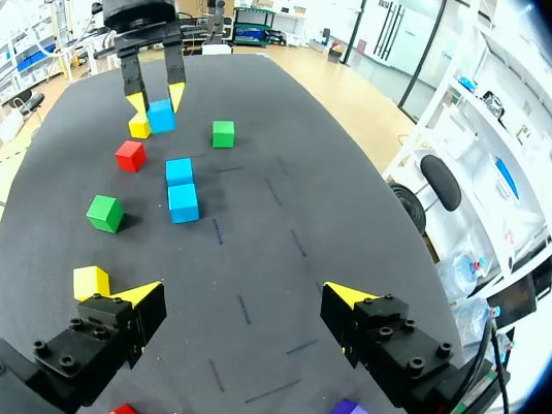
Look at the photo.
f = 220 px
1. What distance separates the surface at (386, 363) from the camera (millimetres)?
46 millimetres.
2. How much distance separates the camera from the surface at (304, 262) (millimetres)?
235 millimetres.
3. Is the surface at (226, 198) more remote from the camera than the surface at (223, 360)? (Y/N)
Y.
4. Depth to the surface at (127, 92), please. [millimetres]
178 millimetres.
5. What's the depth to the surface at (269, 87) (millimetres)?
466 millimetres.
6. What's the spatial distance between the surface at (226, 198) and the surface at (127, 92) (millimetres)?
179 millimetres.
